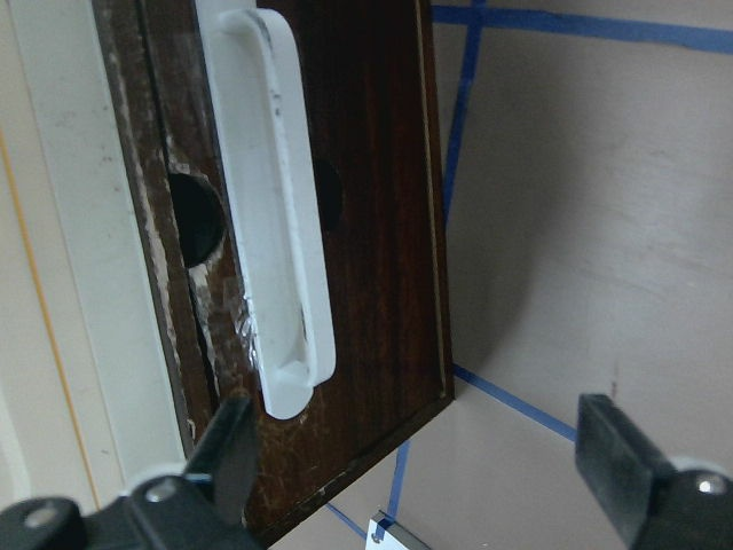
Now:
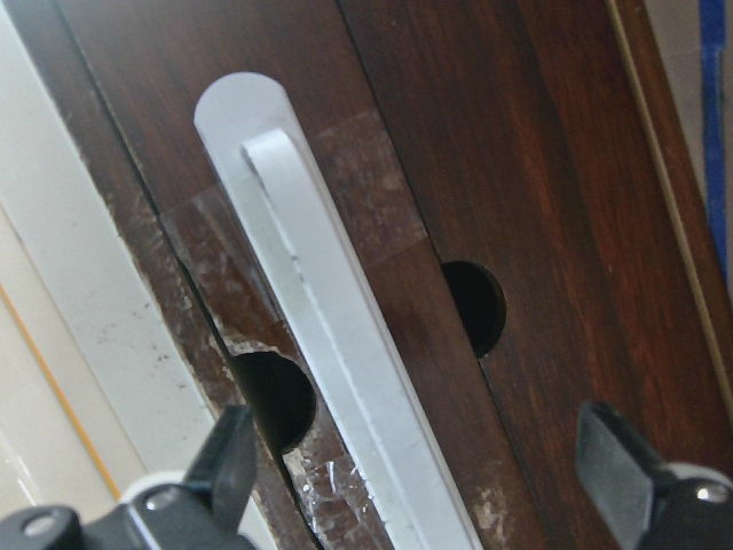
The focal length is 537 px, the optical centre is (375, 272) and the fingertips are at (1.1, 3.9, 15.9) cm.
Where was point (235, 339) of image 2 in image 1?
[179, 159]
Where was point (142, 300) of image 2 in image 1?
[103, 102]
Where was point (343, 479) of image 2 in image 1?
[232, 295]
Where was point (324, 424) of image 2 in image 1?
[227, 248]
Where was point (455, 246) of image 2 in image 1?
[323, 150]
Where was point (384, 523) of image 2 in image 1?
[255, 335]
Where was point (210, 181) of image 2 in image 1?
[190, 28]
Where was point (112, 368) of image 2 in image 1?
[65, 152]
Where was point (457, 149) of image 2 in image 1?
[335, 85]
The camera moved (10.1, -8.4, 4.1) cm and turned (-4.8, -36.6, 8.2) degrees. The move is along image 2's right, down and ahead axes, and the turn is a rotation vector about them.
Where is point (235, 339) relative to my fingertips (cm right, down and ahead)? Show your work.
In image 1: (179, 159)
Lens distortion: small
Corrected for the turn = (179, 159) rotated by (4.8, 36.6, -8.2) degrees = (516, 118)
Parallax in x = 516 - 235 = 281 px
Pixels from centre = 516 - 375 = 141 px
Depth = (focal length × move right - pixels from centre × move ahead) / parallax = (537 × 10.1 - 141 × 4.1) / 281 = (5423.7 - 578.1) / 281 = 4845.6 / 281 = 17.2 cm
Right of the camera = (x - centre x) × depth / focal length = (235 - 375) × 17.2 / 537 = -4.5 cm
Down from the camera = (y - centre y) × depth / focal length = (339 - 272) × 17.2 / 537 = 2.1 cm
Offset = (right, down, depth) - fingertips = (-4.5, 2.1, 17.2) - (1.1, 3.9, 15.9) = (-5.6, -1.8, 1.3) cm
Would the fingertips close on that exact spot? no
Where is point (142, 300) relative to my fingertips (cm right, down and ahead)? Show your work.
In image 1: (103, 102)
Lens distortion: small
Corrected for the turn = (103, 102) rotated by (4.8, 36.6, -8.2) degrees = (442, 85)
Parallax in x = 442 - 142 = 300 px
Pixels from centre = 442 - 375 = 67 px
Depth = (focal length × move right - pixels from centre × move ahead) / parallax = (537 × 10.1 - 67 × 4.1) / 300 = (5423.7 - 274.7) / 300 = 5149 / 300 = 17.2 cm
Right of the camera = (x - centre x) × depth / focal length = (142 - 375) × 17.2 / 537 = -7.5 cm
Down from the camera = (y - centre y) × depth / focal length = (300 - 272) × 17.2 / 537 = 0.9 cm
Offset = (right, down, depth) - fingertips = (-7.5, 0.9, 17.2) - (1.1, 3.9, 15.9) = (-8.6, -3.0, 1.3) cm
Would the fingertips close on that exact spot? no
